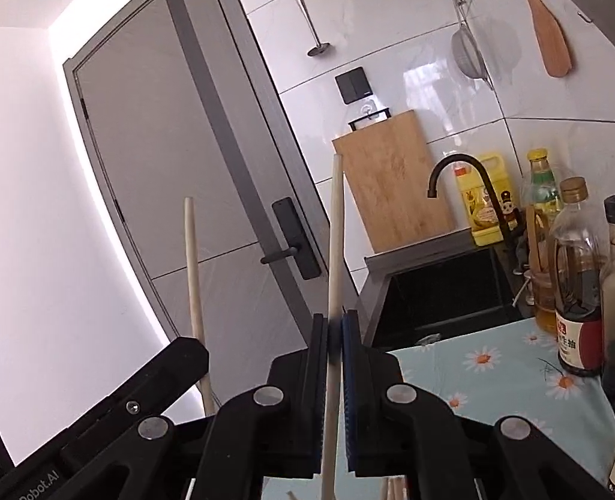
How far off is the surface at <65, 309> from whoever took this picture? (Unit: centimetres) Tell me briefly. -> 121.8 centimetres from the camera.
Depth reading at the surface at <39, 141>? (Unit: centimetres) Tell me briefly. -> Close to 121.1 centimetres.
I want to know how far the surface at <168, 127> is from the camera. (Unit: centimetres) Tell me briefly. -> It's about 124.4 centimetres away.
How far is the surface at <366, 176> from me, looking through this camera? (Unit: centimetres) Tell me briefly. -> Roughly 103.8 centimetres.
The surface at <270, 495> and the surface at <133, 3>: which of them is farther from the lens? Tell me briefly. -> The surface at <133, 3> is the farther one.
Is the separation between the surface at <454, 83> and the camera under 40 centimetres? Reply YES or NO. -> NO
